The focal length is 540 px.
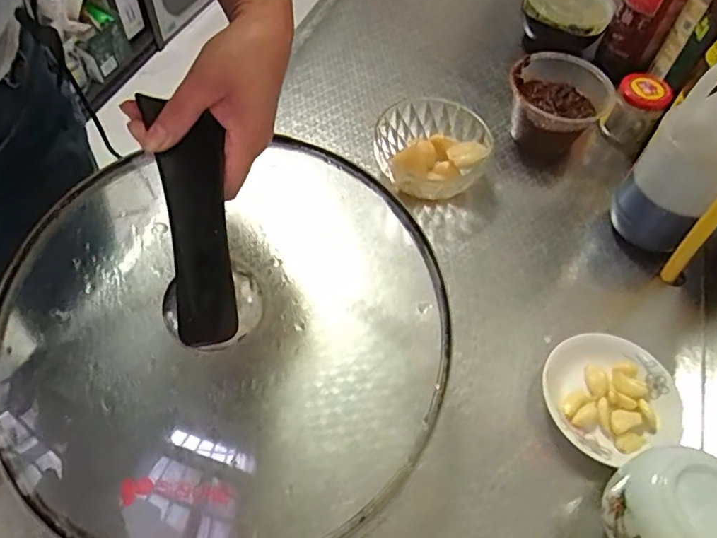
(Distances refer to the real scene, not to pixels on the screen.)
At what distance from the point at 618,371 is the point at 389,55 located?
1.569 feet

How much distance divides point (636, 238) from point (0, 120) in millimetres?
580

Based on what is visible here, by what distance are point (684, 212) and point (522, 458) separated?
25.9 centimetres

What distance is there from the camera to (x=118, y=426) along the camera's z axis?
494mm

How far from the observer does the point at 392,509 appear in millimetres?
408

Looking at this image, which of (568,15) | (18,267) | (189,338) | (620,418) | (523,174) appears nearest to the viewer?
(189,338)

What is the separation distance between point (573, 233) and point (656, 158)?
0.116 metres

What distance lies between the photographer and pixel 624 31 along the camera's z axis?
0.648m

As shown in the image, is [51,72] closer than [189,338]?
No

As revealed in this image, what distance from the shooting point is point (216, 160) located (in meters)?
0.351

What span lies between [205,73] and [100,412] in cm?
33.0

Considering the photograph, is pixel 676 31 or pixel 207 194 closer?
pixel 207 194

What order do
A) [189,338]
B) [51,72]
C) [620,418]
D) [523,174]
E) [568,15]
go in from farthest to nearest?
1. [568,15]
2. [523,174]
3. [51,72]
4. [620,418]
5. [189,338]

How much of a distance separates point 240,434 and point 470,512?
21.6cm

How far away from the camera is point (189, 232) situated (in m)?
0.342

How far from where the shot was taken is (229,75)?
34.2 centimetres

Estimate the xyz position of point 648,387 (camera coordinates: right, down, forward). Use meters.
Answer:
(0.242, 0.099, 0.456)

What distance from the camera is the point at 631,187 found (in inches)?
20.22

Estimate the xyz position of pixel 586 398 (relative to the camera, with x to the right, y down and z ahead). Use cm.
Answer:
(18.8, 10.6, 45.1)

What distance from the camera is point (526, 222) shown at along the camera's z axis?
57.1 cm

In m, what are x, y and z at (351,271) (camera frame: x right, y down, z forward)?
(-0.007, 0.003, 0.549)

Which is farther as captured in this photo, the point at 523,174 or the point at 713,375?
the point at 523,174

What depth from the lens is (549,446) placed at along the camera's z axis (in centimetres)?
44.7
